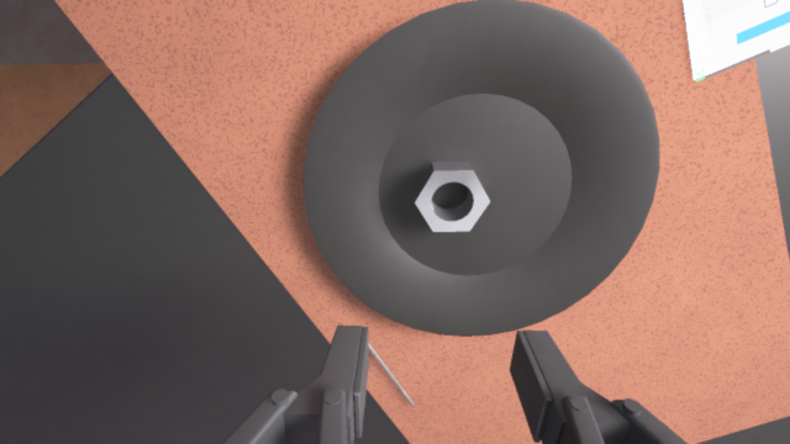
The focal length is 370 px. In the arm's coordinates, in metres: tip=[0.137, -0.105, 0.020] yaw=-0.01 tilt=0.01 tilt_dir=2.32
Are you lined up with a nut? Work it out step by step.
Nut: pixel (458, 213)
Where the gripper would land: (425, 223)
Error right in the picture: about 0.020 m
Error up in the picture: about 0.012 m
Picture right, in the arm's axes = (cos(yaw), sin(yaw)) = (cos(-0.01), sin(-0.01)) = (1.000, -0.010)
Picture up, in the arm's axes = (-sin(yaw), cos(yaw)) = (0.010, 1.000)
Move = error right * picture right + error up * picture up = 0.020 * (1.000, -0.010) + 0.012 * (0.010, 1.000) = (0.020, 0.012) m
Goal = tip + move = (0.137, -0.105) + (0.020, 0.012) = (0.157, -0.093) m
Length of the move = sqrt(0.020^2 + 0.012^2) = 0.023 m
Lined up (within 0.02 m)? 0.023 >= 0.02, so no
